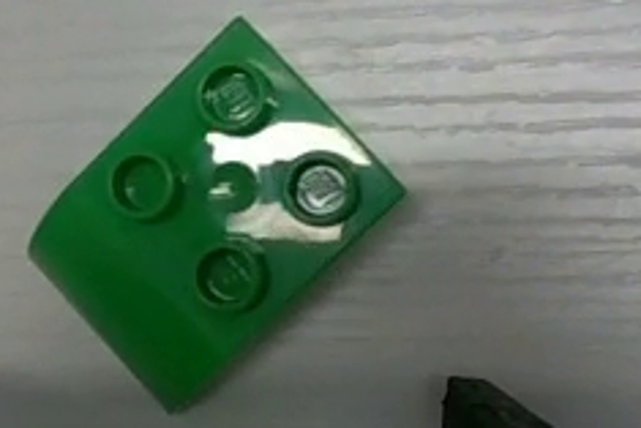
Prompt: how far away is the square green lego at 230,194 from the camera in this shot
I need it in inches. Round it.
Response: 6 inches

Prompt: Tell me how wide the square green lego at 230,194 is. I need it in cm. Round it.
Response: 4 centimetres

